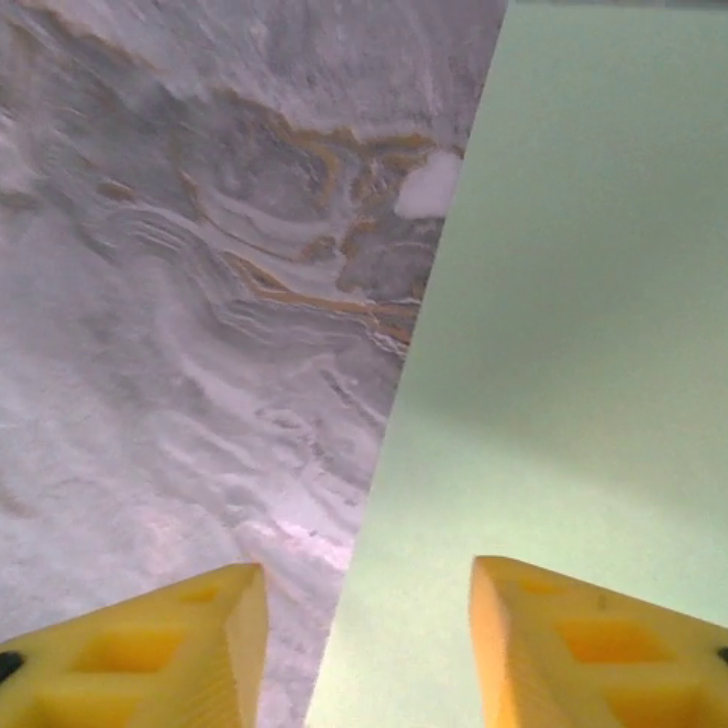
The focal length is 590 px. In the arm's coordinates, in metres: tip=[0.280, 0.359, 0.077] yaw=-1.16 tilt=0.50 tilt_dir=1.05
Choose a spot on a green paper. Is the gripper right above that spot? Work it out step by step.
Green paper: at (619, 417)
Going straight down, the gripper lands at: (441, 491)
Offset right in the image ≈ 0.041 m
Offset up in the image ≈ 0.020 m
Image right, in the arm's axes = (cos(yaw), sin(yaw)) = (cos(-1.16), sin(-1.16)) = (0.399, -0.917)
Image up, in the arm's axes = (-sin(yaw), cos(yaw)) = (0.917, 0.399)
Move = offset right × image right + offset up × image up = 0.041 × (0.399, -0.917) + 0.020 × (0.917, 0.399) = (0.035, -0.030) m
Target = tip + move = (0.280, 0.359) + (0.035, -0.030) = (0.315, 0.329) m
Length of the move = √(0.035² + (-0.030)²) = 0.046 m
Lined up (within 0.02 m)? 0.046 ≥ 0.02, so no
